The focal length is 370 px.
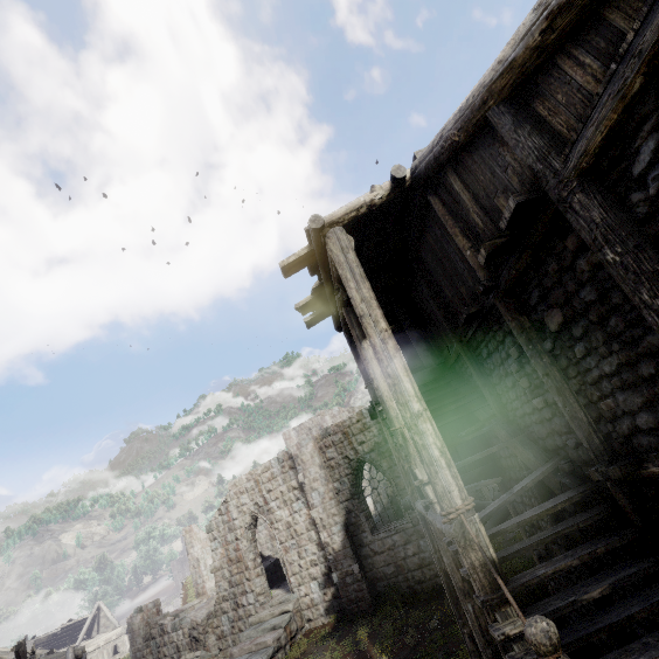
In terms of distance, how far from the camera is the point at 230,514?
19584mm

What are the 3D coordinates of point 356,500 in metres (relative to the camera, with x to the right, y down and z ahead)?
(1.25, 7.55, 16.33)

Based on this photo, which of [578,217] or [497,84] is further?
[497,84]

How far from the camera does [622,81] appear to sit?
2810mm

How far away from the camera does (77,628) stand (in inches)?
1666

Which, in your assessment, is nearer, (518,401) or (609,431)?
(609,431)

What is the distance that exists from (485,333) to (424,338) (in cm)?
366

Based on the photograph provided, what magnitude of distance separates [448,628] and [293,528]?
824 cm

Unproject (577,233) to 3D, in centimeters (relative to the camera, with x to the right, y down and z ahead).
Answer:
(265, -102, 389)

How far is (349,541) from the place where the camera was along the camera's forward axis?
15.8 meters

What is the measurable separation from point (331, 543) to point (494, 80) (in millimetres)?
17189

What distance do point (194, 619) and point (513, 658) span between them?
66.9 feet

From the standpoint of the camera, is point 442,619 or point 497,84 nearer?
point 497,84

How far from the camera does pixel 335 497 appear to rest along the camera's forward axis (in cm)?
1674

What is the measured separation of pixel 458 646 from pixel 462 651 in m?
0.17

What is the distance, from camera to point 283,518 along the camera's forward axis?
1800 cm

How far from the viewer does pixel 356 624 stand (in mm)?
14036

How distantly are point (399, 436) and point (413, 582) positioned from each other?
35.0ft

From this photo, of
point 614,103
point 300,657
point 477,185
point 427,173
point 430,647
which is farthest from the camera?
point 300,657

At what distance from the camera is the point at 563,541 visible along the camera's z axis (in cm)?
669

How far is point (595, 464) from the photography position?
5071 millimetres

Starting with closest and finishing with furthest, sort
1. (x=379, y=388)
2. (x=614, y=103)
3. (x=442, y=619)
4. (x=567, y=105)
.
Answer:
(x=614, y=103) < (x=567, y=105) < (x=379, y=388) < (x=442, y=619)

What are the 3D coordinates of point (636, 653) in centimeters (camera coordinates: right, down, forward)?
(300, 317, 348)
